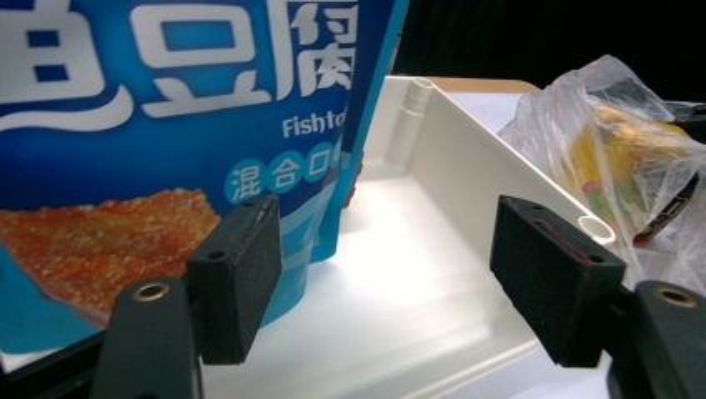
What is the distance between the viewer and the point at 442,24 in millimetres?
2183

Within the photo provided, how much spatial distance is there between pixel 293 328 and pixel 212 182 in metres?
0.110

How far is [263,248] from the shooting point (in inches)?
3.42

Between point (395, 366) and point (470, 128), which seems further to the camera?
point (470, 128)

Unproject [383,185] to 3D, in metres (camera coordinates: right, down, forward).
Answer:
(0.026, -0.013, 0.312)

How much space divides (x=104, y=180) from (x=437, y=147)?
0.245m

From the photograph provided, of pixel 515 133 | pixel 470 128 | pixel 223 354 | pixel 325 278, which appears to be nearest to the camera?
pixel 223 354

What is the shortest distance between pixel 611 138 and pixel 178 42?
26.3cm

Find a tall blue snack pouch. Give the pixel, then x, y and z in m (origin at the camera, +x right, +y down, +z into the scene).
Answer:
[169,125], at (-0.053, -0.021, 0.103)

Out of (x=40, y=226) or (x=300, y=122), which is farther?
(x=300, y=122)

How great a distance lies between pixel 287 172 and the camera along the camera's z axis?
0.134 meters

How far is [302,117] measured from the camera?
0.429 ft

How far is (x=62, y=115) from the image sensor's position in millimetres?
87

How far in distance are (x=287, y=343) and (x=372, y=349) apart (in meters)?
0.046

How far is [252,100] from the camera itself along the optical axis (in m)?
0.117

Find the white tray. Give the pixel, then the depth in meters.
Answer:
[467, 140], 0.268 meters

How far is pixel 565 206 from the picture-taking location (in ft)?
0.677

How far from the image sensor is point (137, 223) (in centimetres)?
10.8

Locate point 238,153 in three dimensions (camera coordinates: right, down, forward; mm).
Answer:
(-38, -15, 119)
